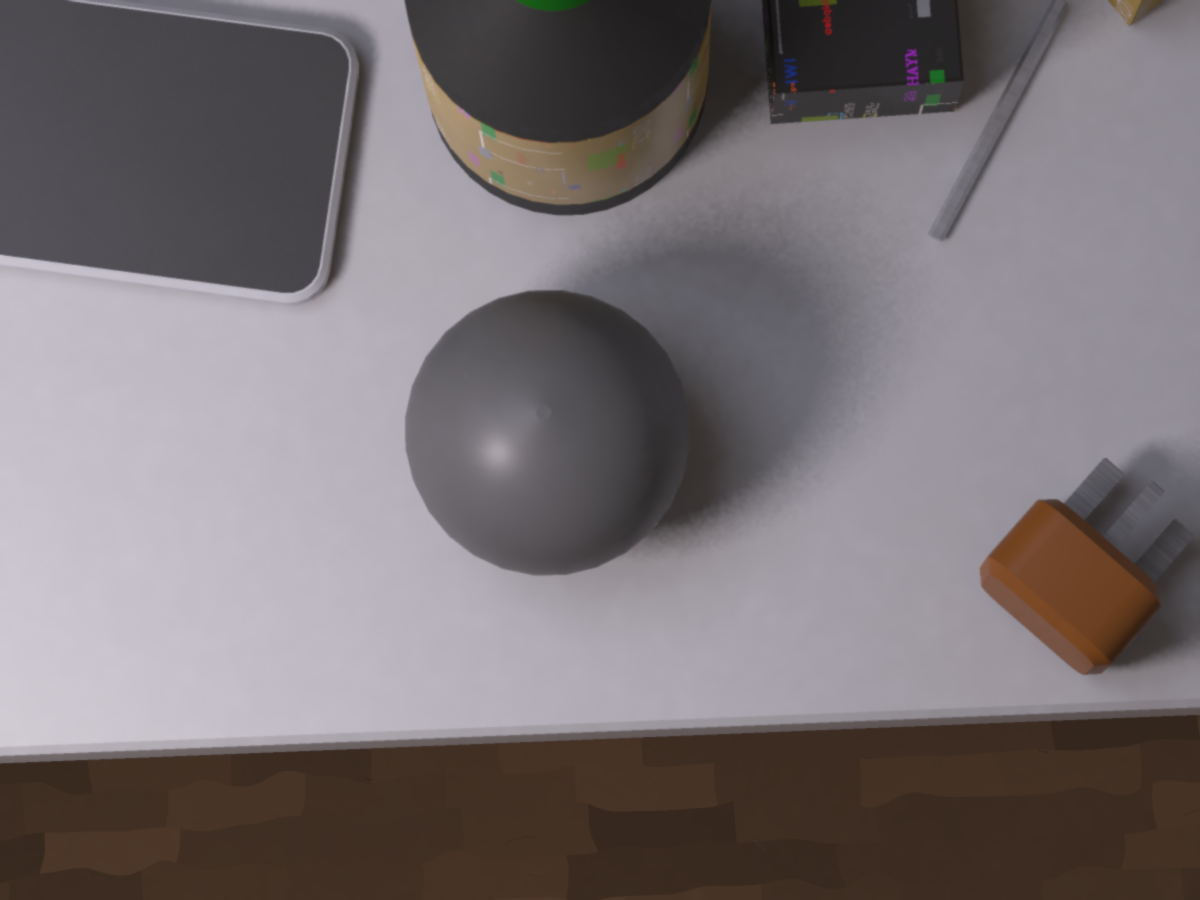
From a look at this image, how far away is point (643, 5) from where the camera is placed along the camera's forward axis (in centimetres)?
98.0

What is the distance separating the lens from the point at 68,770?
1948 mm

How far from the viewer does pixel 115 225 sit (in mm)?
1090

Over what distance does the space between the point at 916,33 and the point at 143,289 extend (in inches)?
7.75

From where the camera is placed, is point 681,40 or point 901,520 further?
point 901,520

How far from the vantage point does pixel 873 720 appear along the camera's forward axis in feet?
3.549

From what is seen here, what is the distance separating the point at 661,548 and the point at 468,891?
872 millimetres

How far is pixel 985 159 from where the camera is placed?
1095mm

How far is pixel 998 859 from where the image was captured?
6.356ft

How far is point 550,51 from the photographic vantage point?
97.8cm

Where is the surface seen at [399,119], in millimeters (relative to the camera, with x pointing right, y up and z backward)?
(-49, 80, -1101)

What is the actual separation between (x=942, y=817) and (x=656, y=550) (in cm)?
87.5

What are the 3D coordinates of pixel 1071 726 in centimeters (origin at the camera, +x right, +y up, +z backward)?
(20.3, -11.9, -194.4)

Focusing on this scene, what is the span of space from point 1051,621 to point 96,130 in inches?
10.19

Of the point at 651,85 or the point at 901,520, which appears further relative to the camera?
the point at 901,520

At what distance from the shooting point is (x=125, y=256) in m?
1.089
